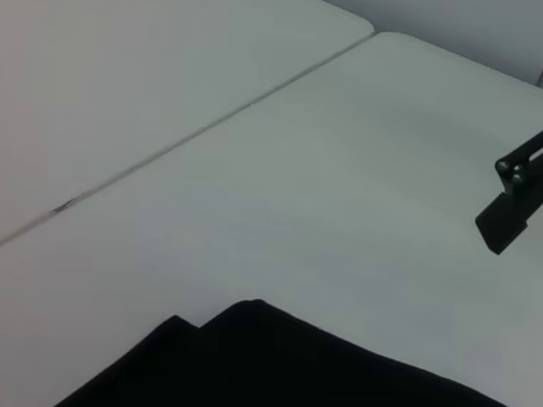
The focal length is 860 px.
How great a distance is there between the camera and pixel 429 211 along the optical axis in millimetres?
569

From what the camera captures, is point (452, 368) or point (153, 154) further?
point (153, 154)

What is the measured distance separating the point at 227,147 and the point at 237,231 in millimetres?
98

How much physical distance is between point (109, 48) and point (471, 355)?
0.377 m

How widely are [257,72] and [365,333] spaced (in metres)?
0.308

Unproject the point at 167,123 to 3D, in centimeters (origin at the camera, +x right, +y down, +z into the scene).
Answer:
(-7.2, -5.6, 59.4)

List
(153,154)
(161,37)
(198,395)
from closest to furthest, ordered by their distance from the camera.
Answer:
(198,395) → (153,154) → (161,37)

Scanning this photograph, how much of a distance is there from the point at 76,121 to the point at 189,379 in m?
0.238

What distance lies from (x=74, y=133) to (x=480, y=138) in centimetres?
32.1

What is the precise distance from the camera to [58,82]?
0.609 m

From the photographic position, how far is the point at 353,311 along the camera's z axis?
1.527 feet

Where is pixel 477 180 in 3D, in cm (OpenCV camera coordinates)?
(15.1, -1.6, 62.3)

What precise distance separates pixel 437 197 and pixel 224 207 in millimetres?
158

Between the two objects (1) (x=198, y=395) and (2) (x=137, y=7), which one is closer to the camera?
(1) (x=198, y=395)

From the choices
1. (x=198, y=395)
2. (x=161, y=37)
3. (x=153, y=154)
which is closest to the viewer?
(x=198, y=395)

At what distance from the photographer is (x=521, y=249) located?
1.818 ft

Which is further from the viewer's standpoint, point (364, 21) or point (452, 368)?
point (364, 21)

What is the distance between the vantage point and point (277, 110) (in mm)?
648

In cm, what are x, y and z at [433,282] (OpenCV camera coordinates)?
(9.5, 4.7, 50.4)

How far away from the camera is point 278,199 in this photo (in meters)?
0.544

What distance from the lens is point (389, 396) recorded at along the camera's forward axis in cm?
41.3

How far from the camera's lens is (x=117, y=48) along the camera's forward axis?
67.6cm

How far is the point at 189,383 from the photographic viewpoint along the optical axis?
39.5 centimetres
